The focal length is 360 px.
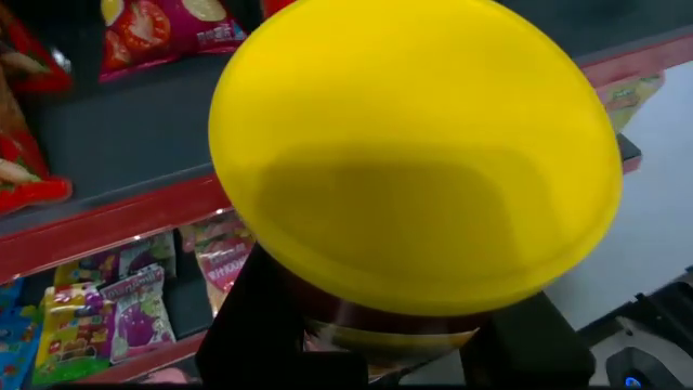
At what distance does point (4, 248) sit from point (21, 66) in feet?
0.64

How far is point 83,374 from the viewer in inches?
22.96

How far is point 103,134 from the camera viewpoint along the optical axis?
33.2 cm

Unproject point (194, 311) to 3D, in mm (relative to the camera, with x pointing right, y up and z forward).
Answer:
(-282, -202, 651)

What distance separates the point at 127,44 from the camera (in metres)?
0.36

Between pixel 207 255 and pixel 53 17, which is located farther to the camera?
pixel 207 255

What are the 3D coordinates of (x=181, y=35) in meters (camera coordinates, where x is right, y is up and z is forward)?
(-0.174, 0.176, 0.368)

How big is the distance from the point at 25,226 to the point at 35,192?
2.8 cm

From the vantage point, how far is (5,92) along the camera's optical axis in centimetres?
29.7

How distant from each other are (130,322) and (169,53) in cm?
47.8

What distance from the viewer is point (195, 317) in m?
0.65

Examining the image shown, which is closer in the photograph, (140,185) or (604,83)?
(140,185)

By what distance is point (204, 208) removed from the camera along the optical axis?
12.37 inches

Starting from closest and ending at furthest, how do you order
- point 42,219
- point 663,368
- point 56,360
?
point 42,219 < point 663,368 < point 56,360

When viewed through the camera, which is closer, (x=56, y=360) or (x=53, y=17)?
(x=53, y=17)

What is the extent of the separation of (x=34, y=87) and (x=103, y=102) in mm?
76

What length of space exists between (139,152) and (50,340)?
51.7cm

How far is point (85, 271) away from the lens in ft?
2.22

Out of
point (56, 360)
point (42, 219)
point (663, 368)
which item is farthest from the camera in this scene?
point (56, 360)

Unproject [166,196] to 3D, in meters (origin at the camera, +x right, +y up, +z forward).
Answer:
(-0.152, 0.005, 0.296)

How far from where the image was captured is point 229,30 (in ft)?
1.28

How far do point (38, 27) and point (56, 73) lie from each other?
0.10 metres

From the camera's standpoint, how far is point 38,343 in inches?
23.95
